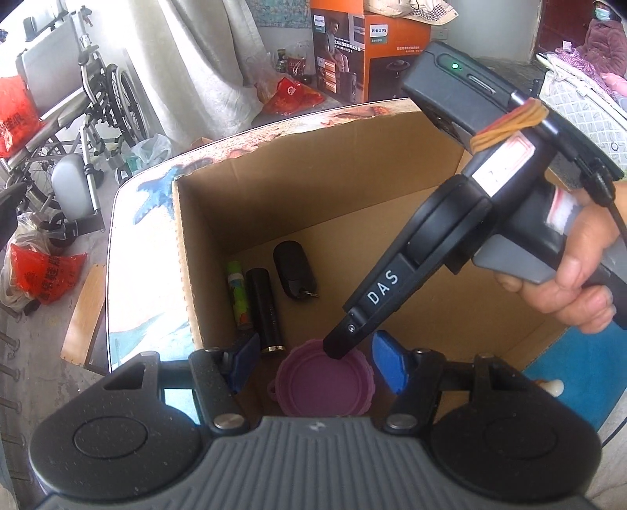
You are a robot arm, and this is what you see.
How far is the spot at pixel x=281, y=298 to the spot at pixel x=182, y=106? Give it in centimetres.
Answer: 110.3 centimeters
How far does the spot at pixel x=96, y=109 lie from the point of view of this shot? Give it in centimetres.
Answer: 75.4 centimeters
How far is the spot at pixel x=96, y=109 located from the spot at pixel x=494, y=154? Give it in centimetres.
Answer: 124.3 centimeters
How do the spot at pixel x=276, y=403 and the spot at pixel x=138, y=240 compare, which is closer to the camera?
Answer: the spot at pixel x=276, y=403
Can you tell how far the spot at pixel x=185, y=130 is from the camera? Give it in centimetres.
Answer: 104.1 centimeters
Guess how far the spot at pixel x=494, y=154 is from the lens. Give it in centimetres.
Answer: 9.5 centimeters
